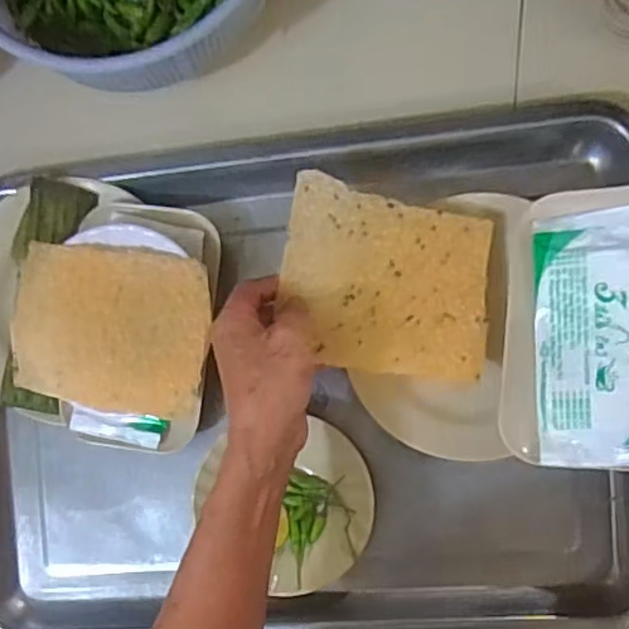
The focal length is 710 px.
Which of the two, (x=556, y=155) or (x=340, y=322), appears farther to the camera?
(x=556, y=155)

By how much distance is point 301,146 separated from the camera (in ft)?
1.75

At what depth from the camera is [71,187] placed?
51.2 cm

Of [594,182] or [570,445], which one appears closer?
[570,445]

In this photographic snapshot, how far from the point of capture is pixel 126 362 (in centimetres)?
46.7

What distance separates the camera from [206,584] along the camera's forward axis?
1.107ft

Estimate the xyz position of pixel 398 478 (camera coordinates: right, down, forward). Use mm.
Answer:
(61, 120, 501)

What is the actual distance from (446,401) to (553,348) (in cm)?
7.6

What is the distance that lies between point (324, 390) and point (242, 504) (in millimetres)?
164

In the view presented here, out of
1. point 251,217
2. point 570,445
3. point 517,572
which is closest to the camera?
point 570,445

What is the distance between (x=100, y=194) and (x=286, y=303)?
16.5 centimetres

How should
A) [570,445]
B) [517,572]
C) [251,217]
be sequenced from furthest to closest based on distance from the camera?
1. [251,217]
2. [517,572]
3. [570,445]

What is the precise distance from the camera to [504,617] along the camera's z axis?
1.533 ft

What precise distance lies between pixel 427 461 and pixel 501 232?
0.525 feet

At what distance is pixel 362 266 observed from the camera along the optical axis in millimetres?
464

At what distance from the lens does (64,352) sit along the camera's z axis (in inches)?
18.63

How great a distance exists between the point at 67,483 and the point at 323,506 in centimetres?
19.7

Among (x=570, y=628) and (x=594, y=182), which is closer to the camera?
(x=570, y=628)

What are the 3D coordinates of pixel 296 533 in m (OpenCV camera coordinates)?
(-0.012, 0.156, 0.483)

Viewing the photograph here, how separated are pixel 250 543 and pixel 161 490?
0.571ft

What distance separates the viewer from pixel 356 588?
484mm

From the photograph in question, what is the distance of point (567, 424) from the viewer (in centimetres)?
43.0

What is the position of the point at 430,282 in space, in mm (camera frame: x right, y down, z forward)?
(73, -16, 468)
